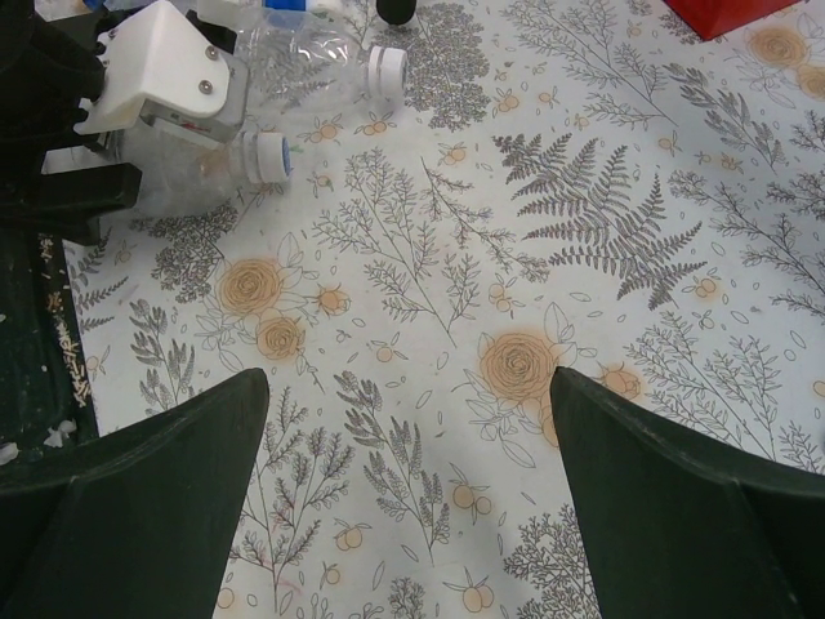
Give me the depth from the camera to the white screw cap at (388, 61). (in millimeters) Approx. 321 millimeters
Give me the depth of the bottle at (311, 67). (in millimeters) Approx. 348 millimeters
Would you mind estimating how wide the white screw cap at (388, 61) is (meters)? Approx. 0.023 meters
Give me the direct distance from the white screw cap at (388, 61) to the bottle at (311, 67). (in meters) Approx. 0.062 meters
